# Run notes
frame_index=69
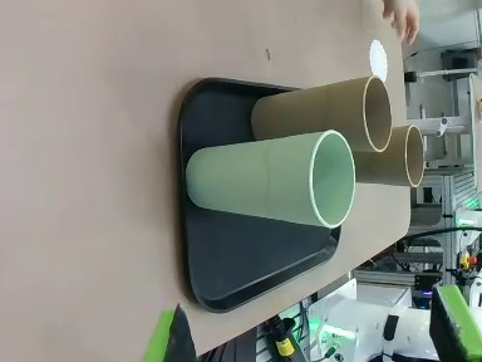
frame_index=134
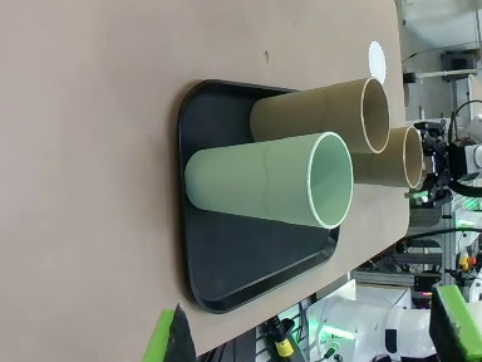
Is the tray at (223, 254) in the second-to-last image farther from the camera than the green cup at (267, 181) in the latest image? Yes.
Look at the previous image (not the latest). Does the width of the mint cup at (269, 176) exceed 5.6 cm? Yes.
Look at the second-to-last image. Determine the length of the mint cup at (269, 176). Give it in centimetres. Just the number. 17.2
